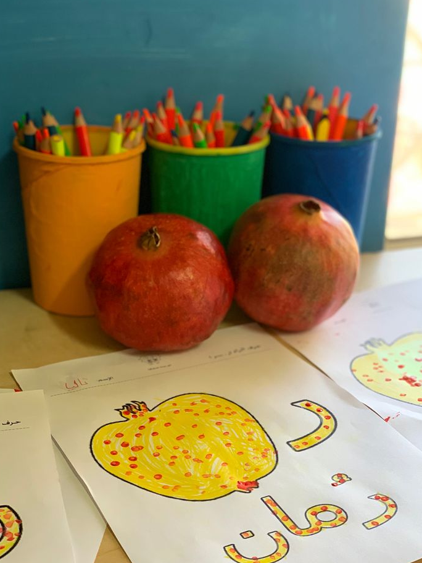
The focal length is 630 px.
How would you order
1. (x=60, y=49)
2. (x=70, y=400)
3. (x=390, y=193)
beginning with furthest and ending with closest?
(x=390, y=193)
(x=60, y=49)
(x=70, y=400)

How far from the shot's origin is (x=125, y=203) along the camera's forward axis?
0.65 m

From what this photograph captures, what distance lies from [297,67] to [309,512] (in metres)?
0.53

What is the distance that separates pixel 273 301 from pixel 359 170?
21 centimetres

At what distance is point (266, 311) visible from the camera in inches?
24.1

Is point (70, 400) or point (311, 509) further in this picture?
point (70, 400)

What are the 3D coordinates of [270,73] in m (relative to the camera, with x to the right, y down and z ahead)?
(0.07, -0.24, 0.74)

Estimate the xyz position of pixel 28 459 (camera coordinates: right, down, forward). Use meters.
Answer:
(-0.13, 0.12, 0.44)

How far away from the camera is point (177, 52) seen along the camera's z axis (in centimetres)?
69

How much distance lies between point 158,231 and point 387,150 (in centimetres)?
39

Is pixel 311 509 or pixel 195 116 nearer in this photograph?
pixel 311 509

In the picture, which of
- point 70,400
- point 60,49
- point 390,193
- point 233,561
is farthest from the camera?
point 390,193

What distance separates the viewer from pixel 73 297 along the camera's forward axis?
657 millimetres

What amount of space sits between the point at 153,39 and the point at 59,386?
38 cm

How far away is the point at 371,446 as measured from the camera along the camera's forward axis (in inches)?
18.7

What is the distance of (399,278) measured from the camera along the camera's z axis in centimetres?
78

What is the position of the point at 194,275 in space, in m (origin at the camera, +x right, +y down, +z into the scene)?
(-0.02, -0.01, 0.56)

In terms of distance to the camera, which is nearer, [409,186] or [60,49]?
[60,49]

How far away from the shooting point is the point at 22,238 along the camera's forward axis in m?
0.71

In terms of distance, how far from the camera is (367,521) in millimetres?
406

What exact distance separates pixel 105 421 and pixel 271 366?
0.54 feet

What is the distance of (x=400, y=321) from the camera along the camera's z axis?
2.20 ft

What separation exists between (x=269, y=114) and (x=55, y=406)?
0.38 m
